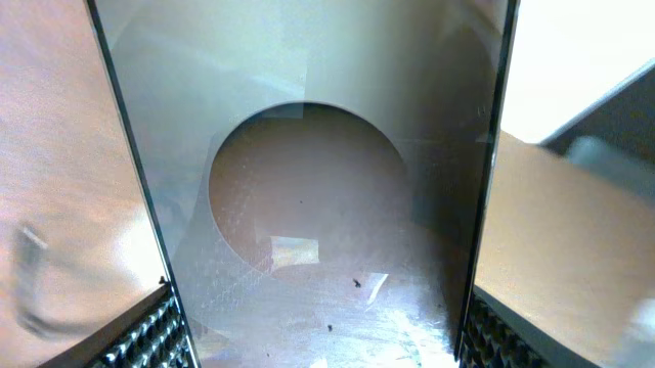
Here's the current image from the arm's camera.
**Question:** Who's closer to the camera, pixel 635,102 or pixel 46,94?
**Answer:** pixel 46,94

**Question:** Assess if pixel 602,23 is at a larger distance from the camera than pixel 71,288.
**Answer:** yep

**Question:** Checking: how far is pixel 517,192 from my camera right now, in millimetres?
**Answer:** 888 mm

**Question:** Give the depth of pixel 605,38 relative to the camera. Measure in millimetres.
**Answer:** 485 mm

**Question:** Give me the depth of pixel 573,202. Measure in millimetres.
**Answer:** 844 mm

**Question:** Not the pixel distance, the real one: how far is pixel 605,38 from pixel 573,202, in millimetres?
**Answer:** 495 mm

